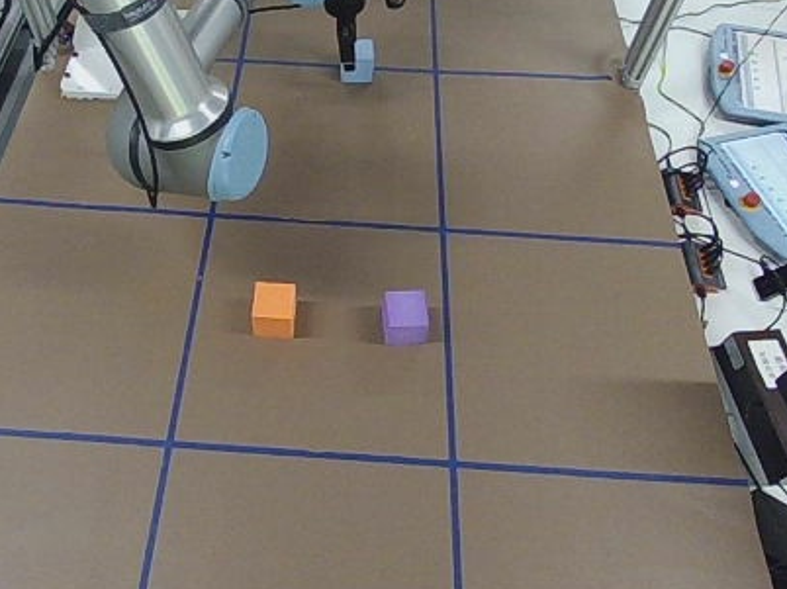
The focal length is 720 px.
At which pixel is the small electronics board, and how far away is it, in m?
(699, 239), 1.300 m
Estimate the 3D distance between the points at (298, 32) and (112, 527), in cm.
102.9
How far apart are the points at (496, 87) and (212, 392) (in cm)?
83.1
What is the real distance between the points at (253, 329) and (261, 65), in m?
0.61
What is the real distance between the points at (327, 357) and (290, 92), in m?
0.58
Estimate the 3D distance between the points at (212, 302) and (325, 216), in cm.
25.2
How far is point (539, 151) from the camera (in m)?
1.34
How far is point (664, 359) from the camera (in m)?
1.09
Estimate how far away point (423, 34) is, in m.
1.53
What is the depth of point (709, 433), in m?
1.03
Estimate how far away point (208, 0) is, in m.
1.09
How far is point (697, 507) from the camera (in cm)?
96.9
